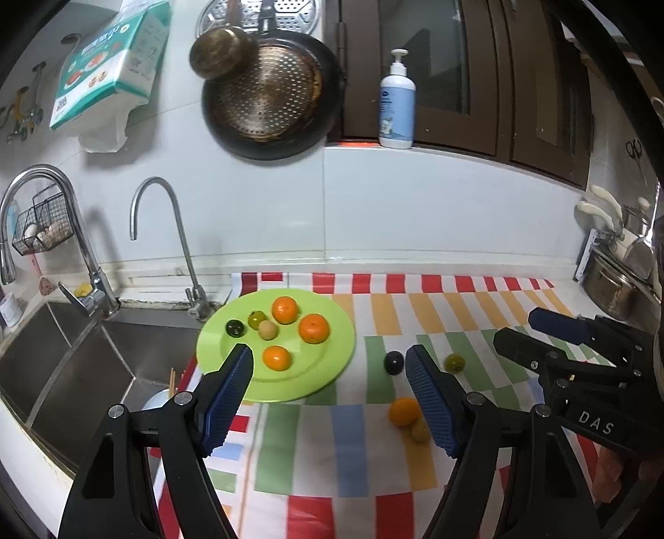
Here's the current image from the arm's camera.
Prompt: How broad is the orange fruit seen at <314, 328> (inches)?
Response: It's about 1.6 in across.

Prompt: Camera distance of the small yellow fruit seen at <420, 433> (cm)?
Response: Depth: 21.0 cm.

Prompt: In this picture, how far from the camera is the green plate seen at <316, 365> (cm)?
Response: 30.2 cm.

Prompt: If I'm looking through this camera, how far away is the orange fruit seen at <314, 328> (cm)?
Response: The orange fruit seen at <314, 328> sits about 32.8 cm away.

